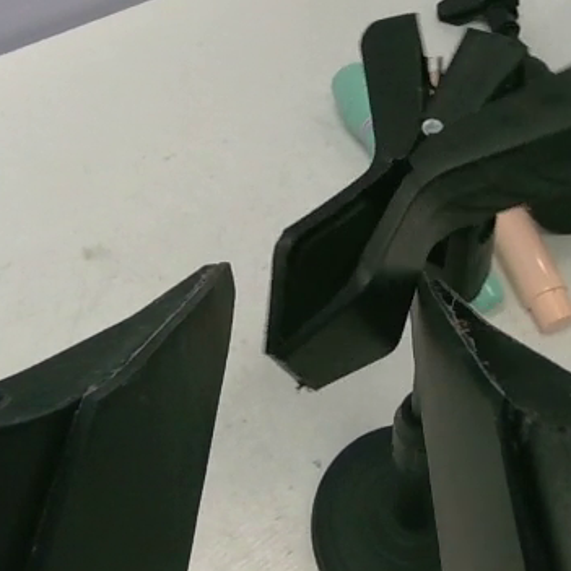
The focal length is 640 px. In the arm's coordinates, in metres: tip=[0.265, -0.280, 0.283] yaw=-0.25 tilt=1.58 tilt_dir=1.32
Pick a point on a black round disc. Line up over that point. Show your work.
Black round disc: pixel (366, 552)
Spot straight below the gripper: (318, 282)
Error right in the image ≈ 0.028 m
Error up in the image ≈ -0.005 m
Image right, in the arm's axes = (cos(yaw), sin(yaw)) = (cos(-0.25), sin(-0.25)) = (0.969, -0.247)
Image up, in the arm's axes = (-sin(yaw), cos(yaw)) = (0.247, 0.969)
Move = error right · image right + error up · image up = 0.028 · (0.969, -0.247) + (-0.005) · (0.247, 0.969) = (0.026, -0.012) m
New position = tip + move = (0.265, -0.280) + (0.026, -0.012) = (0.291, -0.292) m
Distance to move = √(0.026² + (-0.012)²) = 0.029 m
Lined up before the move (within 0.02 m)? 0.029 ≥ 0.02, so no
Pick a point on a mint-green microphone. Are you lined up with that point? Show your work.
Mint-green microphone: pixel (348, 83)
Spot straight below the gripper: (318, 282)
Error right in the image ≈ 0.016 m
Error up in the image ≈ 0.337 m
Image right, in the arm's axes = (cos(yaw), sin(yaw)) = (cos(-0.25), sin(-0.25)) = (0.969, -0.247)
Image up, in the arm's axes = (-sin(yaw), cos(yaw)) = (0.247, 0.969)
Move = error right · image right + error up · image up = 0.016 · (0.969, -0.247) + 0.337 · (0.247, 0.969) = (0.099, 0.323) m
New position = tip + move = (0.265, -0.280) + (0.099, 0.323) = (0.364, 0.043) m
Distance to move = √(0.099² + 0.323²) = 0.338 m
Lined up (within 0.02 m)? 0.338 ≥ 0.02, so no
